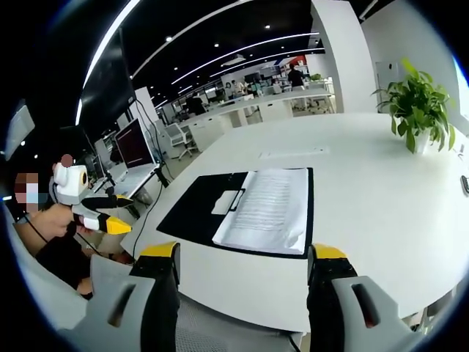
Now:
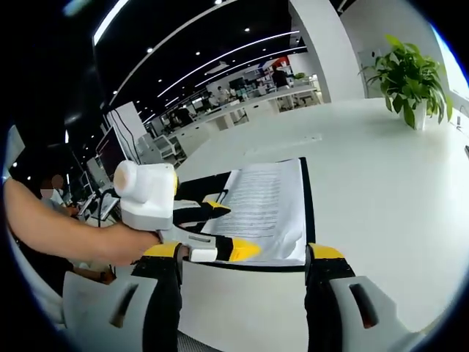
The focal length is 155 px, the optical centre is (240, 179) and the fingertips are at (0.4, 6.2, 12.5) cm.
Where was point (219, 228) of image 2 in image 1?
[237, 220]
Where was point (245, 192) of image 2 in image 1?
[261, 193]
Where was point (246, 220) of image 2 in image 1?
[260, 216]
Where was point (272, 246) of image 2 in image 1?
[280, 238]
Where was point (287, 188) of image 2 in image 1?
[296, 194]
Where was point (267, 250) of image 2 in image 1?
[275, 241]
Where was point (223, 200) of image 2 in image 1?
[241, 198]
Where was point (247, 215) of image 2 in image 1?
[261, 213]
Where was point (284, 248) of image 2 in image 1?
[289, 240]
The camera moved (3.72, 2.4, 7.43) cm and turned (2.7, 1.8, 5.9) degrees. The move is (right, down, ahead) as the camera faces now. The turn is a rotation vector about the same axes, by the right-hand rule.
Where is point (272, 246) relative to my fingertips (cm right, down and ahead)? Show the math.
Same point in image 1: (280, 238)
Lens distortion: too large to triangulate
Depth by eye: about 21.9 cm
Right of the camera: about 4.9 cm
Down from the camera: about 10.4 cm
Offset = (right, down, depth) - fingertips = (4.9, 10.4, 21.9) - (0.4, 6.2, 12.5) = (4.5, 4.2, 9.4) cm
Would closing now pinch that exact spot? no
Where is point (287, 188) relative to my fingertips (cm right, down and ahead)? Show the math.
Same point in image 1: (296, 194)
Lens distortion: small
Without the rotation = (296, 194) rotated by (-2.7, -1.8, -5.9) degrees = (292, 196)
Disparity in y = 196 - 188 = 8 px, too small to triangulate
Depth by eye: about 32.5 cm
Right of the camera: about 10.2 cm
Down from the camera: about 2.0 cm
Offset = (right, down, depth) - fingertips = (10.2, 2.0, 32.5) - (0.4, 6.2, 12.5) = (9.8, -4.2, 20.0) cm
Would closing now pinch that exact spot? no
